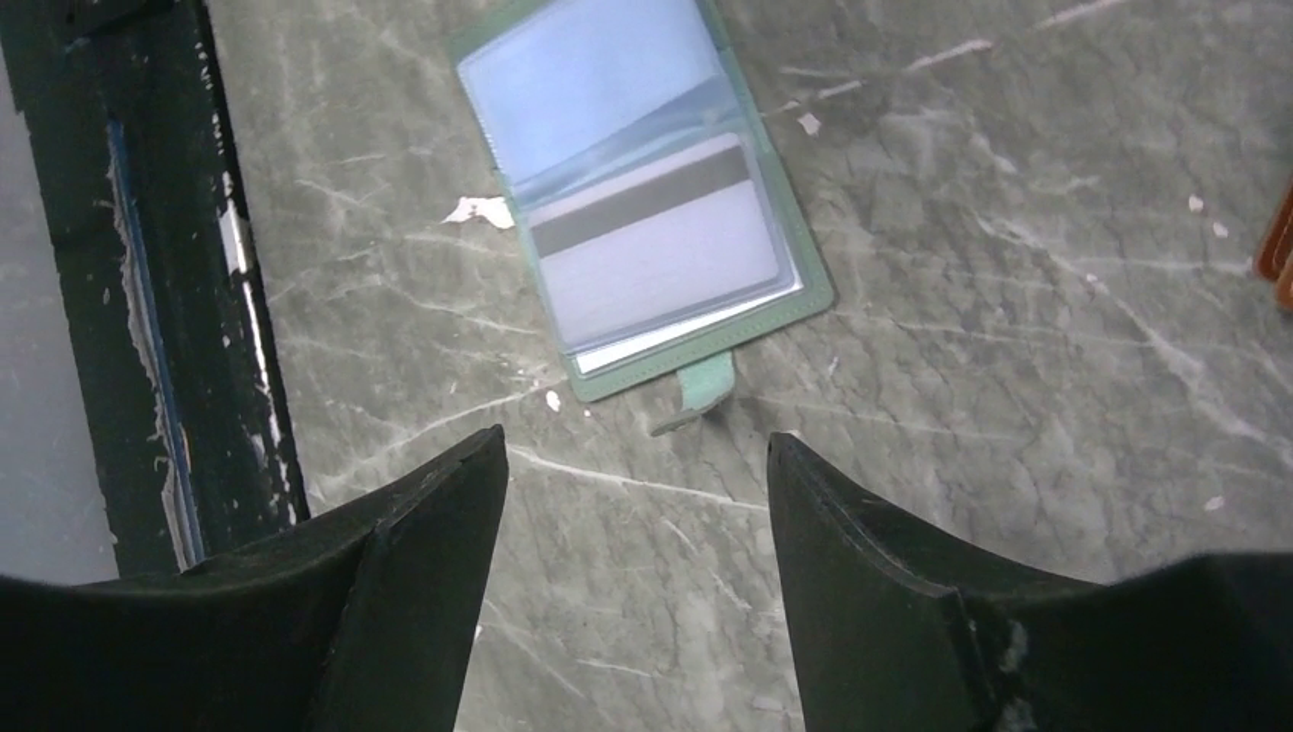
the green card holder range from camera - 24.7 cm
